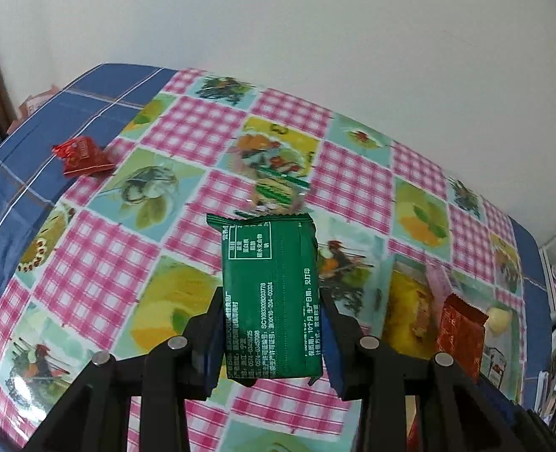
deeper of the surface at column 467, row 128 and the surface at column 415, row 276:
the surface at column 467, row 128
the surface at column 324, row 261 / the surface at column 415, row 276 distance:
10.6cm
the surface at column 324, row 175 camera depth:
35.0cm
